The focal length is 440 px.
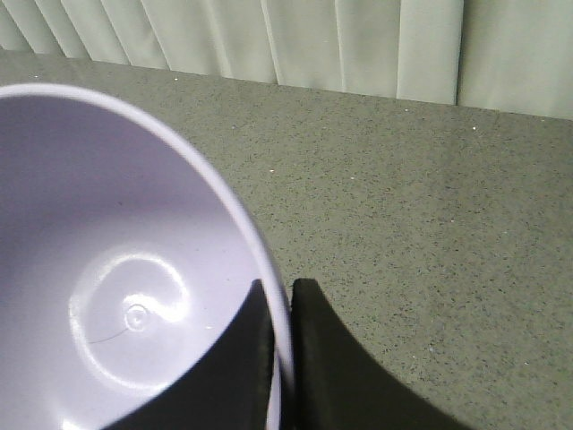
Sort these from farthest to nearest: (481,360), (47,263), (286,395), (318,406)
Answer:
(481,360), (47,263), (286,395), (318,406)

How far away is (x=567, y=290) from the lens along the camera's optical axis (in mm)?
454

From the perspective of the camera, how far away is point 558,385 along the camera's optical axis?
0.396 metres

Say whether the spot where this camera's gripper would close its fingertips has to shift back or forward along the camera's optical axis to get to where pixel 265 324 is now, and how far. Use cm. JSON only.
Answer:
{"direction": "back", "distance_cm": 2.9}

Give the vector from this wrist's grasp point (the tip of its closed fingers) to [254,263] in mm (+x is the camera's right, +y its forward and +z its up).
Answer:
(-10, 22, 11)

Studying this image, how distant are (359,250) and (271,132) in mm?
293

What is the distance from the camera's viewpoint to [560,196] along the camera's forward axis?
538mm

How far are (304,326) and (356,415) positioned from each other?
31mm

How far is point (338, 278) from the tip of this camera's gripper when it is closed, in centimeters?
40.3

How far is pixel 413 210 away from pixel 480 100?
24.4 centimetres

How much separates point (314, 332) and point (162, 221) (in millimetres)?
88

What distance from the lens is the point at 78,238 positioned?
0.165m

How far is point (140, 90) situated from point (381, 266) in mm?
663

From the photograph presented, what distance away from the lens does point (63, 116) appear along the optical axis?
0.126m

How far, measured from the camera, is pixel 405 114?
27.77 inches

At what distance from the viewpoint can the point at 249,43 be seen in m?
0.812

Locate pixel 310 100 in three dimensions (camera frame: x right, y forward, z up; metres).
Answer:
(0.044, 0.785, 0.182)

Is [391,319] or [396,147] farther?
[396,147]

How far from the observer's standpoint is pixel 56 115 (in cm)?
12.5

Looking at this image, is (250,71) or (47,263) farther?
(250,71)

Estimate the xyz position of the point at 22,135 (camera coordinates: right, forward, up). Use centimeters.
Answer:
(-7.7, 13.2, 2.0)

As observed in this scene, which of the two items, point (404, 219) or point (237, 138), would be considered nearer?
point (404, 219)

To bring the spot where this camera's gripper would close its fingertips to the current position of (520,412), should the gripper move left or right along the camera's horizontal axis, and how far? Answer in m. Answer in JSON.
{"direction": "right", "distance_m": 0.203}

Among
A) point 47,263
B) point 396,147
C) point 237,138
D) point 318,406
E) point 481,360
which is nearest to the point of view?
point 318,406

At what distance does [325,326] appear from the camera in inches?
3.57

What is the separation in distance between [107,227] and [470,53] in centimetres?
62.5

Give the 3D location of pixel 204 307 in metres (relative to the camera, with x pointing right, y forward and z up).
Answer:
(-0.029, 0.159, -0.037)
